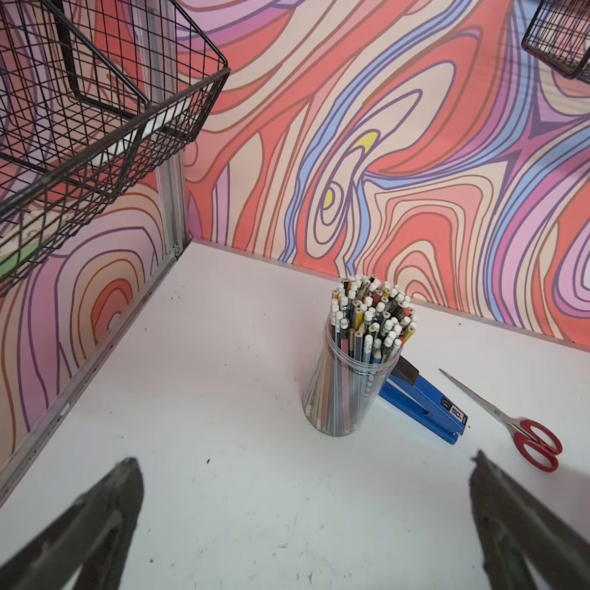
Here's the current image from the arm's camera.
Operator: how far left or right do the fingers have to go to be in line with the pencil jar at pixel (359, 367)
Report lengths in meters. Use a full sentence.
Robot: The side-to-side move that centers the gripper on the pencil jar at pixel (359, 367) is 0.056 m right.
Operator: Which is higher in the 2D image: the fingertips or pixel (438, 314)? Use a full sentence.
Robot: In the 2D image, pixel (438, 314) appears higher than the fingertips.
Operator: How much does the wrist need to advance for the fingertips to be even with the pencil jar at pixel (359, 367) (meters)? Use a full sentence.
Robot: Projected onto the approach axis, the distance from the fingertips to the pencil jar at pixel (359, 367) comes to 0.194 m.
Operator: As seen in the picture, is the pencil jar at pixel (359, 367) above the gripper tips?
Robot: Yes.
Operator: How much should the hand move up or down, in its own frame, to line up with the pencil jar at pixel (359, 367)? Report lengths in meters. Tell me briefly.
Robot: It's 0.121 m down.
